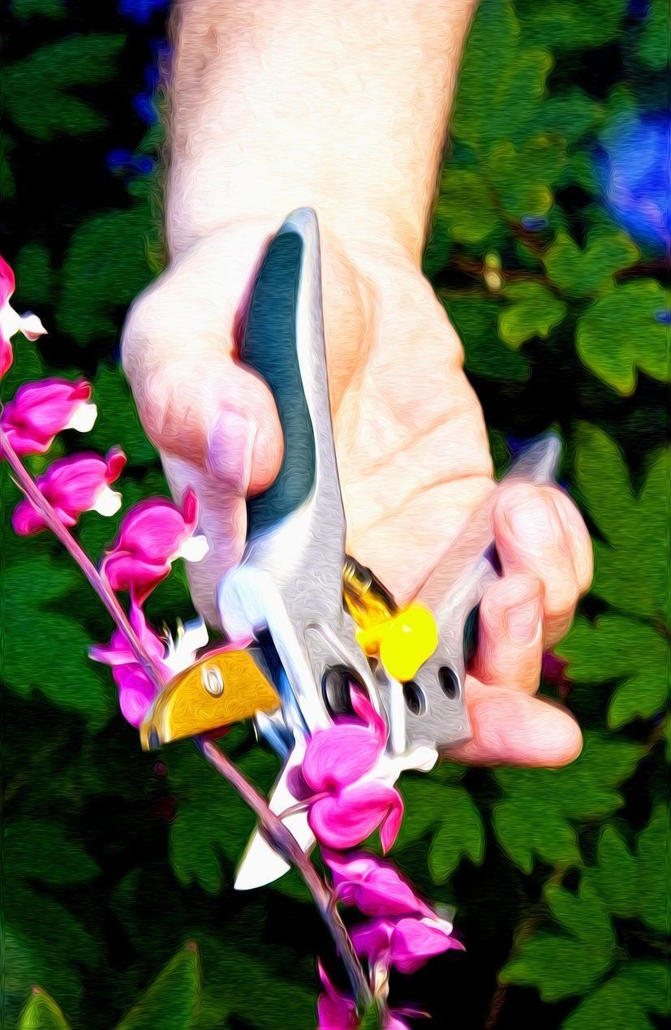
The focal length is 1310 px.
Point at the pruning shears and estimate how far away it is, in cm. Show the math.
Location: (320, 584)
Edges: (305, 208), (310, 846)
Span in the image = √((310 − 305)² + (846 − 208)²) = 638 px
Actual span ≈ 18.9 cm
Distance = focal length × actual span / span in the image = 1310 × 18.9 / 638 = 38.8 cm
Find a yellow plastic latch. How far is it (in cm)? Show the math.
Location: (402, 640)
Edges: (368, 654), (436, 624)
Span in the image = √((436 − 368)² + (654 − 624)²) = 74 px
Actual span ≈ 2.2 cm
Distance = focal length × actual span / span in the image = 1310 × 2.2 / 74 = 38.9 cm
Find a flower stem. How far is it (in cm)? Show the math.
Location: (301, 865)
Edges: (202, 738), (371, 1001)
Span in the image = √((371 − 202)² + (1001 − 738)²) = 313 px
Actual span ≈ 9.4 cm
Distance = focal length × actual span / span in the image = 1310 × 9.4 / 313 = 39.3 cm
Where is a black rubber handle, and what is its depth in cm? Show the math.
Location: (280, 377)
Edges: (277, 234), (283, 516)
Span in the image = √((283 − 277)² + (516 − 234)²) = 282 px
Actual span ≈ 8.3 cm
Distance = focal length × actual span / span in the image = 1310 × 8.3 / 282 = 38.6 cm
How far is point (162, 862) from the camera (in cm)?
40.1
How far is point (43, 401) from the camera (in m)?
0.396
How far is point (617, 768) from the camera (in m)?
0.404
